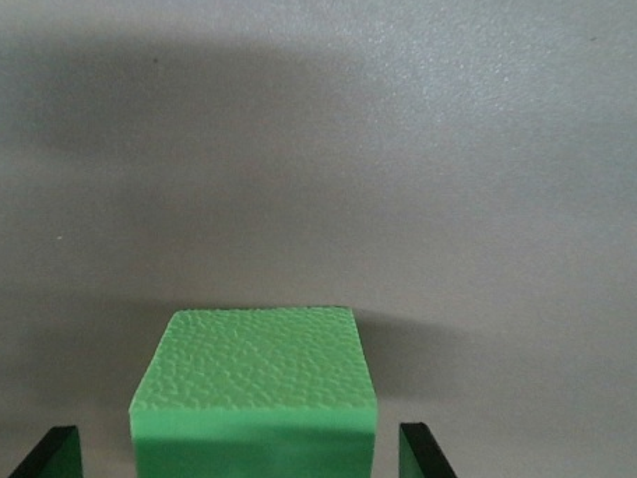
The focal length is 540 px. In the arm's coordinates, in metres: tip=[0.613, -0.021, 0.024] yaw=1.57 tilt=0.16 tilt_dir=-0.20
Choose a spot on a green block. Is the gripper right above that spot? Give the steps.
Green block: pixel (250, 446)
Spot straight below the gripper: (241, 431)
Offset right in the picture ≈ 0.005 m
Offset up in the picture ≈ 0.017 m (measured parallel to the ground, though from here the point appears below the landing spot)
Picture right, in the arm's axes = (cos(yaw), sin(yaw)) = (cos(1.57), sin(1.57)) = (0.001, 1.000)
Picture up, in the arm's axes = (-sin(yaw), cos(yaw)) = (-1.000, 0.001)
Move = offset right * picture right + offset up * picture up = 0.005 * (0.001, 1.000) + 0.017 * (-1.000, 0.001) = (-0.017, 0.005) m
Goal = tip + move = (0.613, -0.021) + (-0.017, 0.005) = (0.596, -0.016) m
Distance to move = sqrt((-0.017)^2 + 0.005^2) = 0.018 m
Lined up (within 0.02 m)? 0.018 < 0.02, so yes
